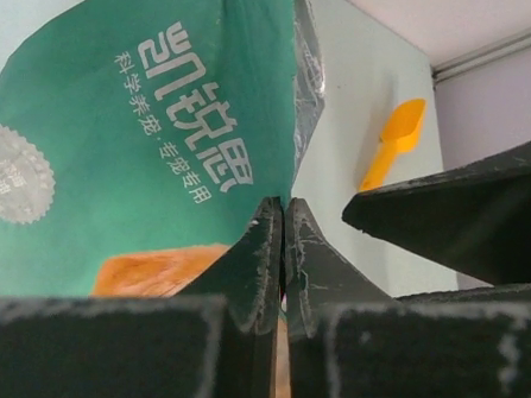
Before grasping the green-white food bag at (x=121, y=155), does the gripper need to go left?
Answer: Yes.
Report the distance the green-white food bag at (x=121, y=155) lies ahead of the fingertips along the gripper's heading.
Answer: 2.8 centimeters.
